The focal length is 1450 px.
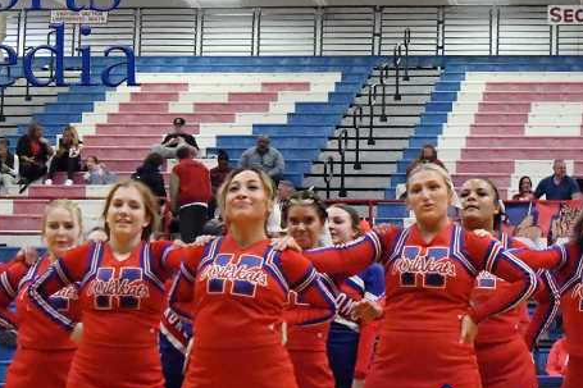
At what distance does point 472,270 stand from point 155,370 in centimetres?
148

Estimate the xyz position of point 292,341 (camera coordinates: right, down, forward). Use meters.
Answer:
(0.01, 0.72, 7.09)

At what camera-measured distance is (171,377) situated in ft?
26.1

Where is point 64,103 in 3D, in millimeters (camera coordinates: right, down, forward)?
(-4071, -1634, 26810)

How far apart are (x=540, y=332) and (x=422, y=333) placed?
3.97 feet

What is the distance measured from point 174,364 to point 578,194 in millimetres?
10171

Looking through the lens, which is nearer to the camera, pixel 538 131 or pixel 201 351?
pixel 201 351

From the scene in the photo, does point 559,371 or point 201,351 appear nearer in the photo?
point 201,351

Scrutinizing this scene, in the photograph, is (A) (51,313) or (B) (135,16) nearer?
(A) (51,313)

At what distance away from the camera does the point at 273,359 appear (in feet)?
19.7

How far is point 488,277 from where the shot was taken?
21.1 feet

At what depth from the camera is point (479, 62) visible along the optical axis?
26825mm

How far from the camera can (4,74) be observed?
2799cm

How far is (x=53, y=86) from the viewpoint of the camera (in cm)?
2748

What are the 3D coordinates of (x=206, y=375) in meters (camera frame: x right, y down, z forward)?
(-0.35, 0.75, 6.00)

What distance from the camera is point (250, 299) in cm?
600

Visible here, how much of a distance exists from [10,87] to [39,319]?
21.5m

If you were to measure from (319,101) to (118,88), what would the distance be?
13.2 ft

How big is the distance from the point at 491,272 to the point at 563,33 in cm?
2359

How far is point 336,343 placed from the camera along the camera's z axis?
8.00m

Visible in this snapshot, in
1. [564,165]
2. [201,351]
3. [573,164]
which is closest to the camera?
[201,351]

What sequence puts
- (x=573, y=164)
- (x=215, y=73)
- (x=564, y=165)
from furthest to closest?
(x=215, y=73), (x=573, y=164), (x=564, y=165)

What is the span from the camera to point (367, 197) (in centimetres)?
2072
